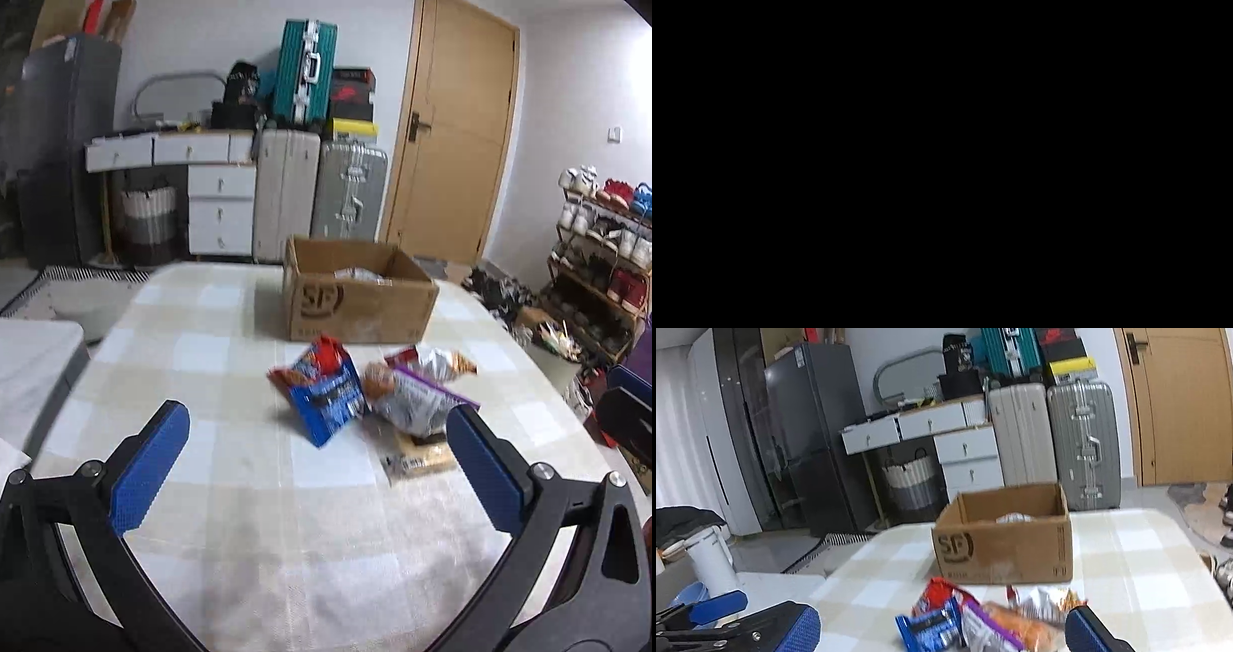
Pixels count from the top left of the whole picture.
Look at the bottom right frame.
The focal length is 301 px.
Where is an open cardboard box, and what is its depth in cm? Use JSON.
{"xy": [1002, 546], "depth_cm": 40.5}
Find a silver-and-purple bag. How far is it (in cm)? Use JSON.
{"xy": [995, 641], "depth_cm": 26.6}
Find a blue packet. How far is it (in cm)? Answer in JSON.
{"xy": [929, 634], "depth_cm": 34.2}
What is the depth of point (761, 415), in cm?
205.7
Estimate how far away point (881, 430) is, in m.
1.703
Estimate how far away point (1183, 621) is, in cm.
25.6
